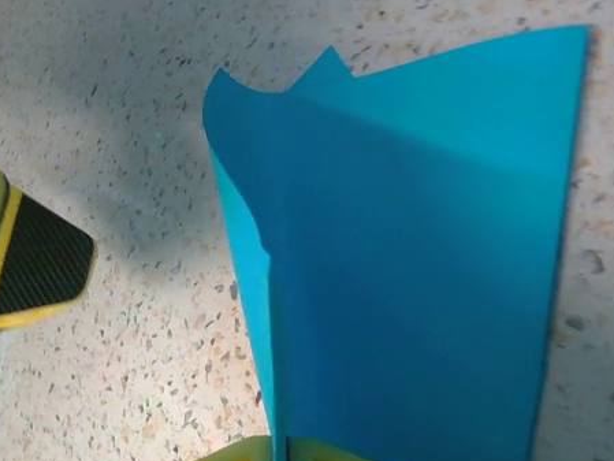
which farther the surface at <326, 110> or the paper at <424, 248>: surface at <326, 110>
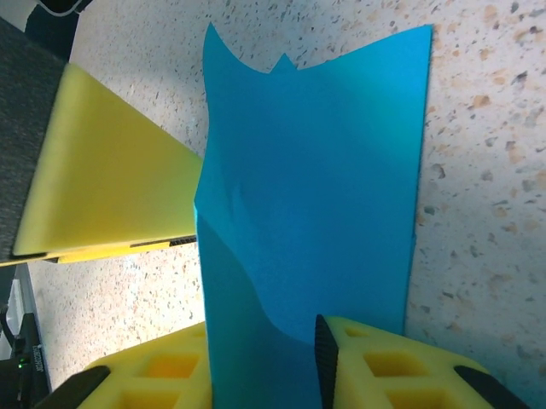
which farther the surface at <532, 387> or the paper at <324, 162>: paper at <324, 162>
